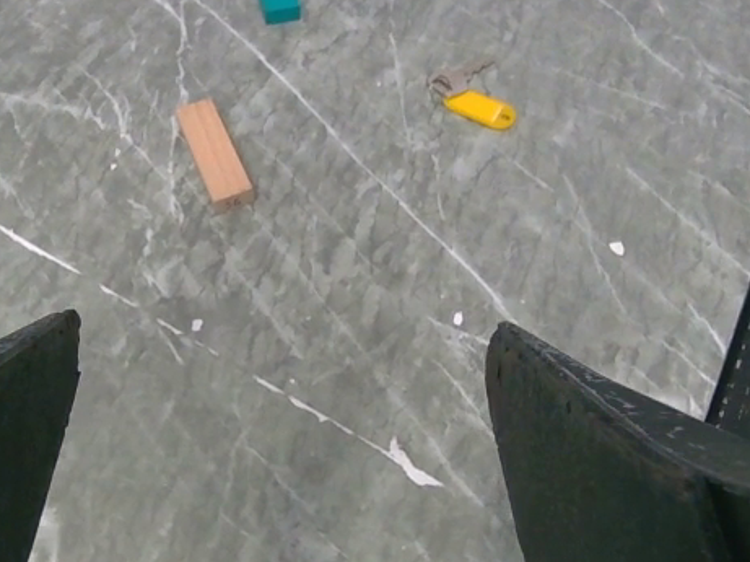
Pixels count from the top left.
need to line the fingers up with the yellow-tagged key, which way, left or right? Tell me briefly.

right

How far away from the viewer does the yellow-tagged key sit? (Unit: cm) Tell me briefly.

Somewhere near 45.3 cm.

